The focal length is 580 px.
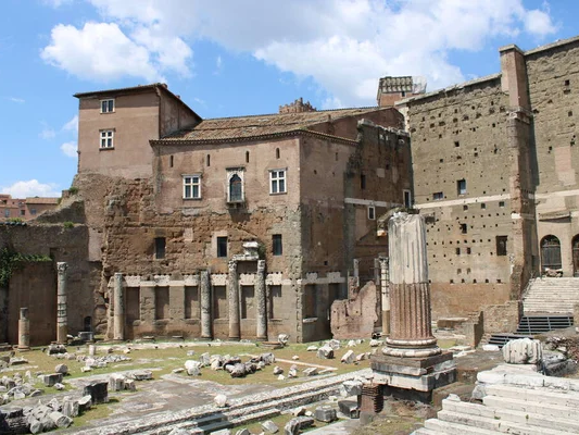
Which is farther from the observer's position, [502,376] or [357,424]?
[357,424]

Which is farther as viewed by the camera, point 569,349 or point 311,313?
point 311,313

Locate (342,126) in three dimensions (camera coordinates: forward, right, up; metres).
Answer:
(30.52, 2.82, 4.81)

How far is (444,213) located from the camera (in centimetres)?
3148

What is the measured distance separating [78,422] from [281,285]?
15.6 metres

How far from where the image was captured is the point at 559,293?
1011 inches

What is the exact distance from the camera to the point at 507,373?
30.6ft

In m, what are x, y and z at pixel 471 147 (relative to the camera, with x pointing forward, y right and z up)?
(30.60, 9.69, 3.72)

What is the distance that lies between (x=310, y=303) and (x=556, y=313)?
1082 centimetres

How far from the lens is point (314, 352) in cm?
2296

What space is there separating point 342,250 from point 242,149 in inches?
286

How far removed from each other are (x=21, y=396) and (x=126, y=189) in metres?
15.8

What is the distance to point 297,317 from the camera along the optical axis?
89.2ft

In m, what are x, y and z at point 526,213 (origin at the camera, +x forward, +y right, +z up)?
(28.09, 11.53, 0.19)

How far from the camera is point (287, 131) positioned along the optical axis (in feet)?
92.4

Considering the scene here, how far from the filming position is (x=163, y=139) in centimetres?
3024

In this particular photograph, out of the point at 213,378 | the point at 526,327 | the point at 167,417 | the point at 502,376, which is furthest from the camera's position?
the point at 526,327

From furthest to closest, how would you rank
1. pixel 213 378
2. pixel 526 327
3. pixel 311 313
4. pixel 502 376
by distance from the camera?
pixel 311 313, pixel 526 327, pixel 213 378, pixel 502 376

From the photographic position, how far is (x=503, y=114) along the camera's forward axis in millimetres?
29213

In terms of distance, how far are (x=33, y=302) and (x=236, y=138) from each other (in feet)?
42.6

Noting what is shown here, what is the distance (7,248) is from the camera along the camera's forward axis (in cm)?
2802

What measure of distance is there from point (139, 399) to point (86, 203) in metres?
17.2

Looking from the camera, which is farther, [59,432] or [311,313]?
[311,313]
